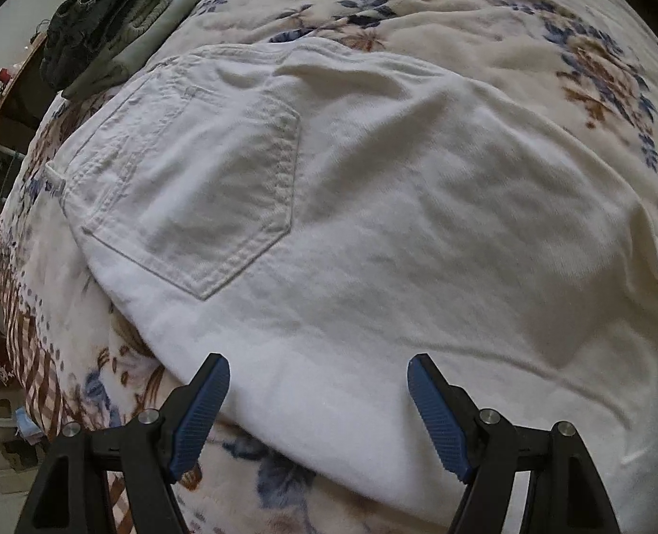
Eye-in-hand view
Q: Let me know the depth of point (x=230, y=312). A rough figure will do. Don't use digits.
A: Fourteen centimetres.
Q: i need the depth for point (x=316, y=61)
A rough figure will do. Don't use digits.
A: Fourteen centimetres.
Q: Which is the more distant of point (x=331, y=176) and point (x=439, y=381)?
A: Point (x=331, y=176).
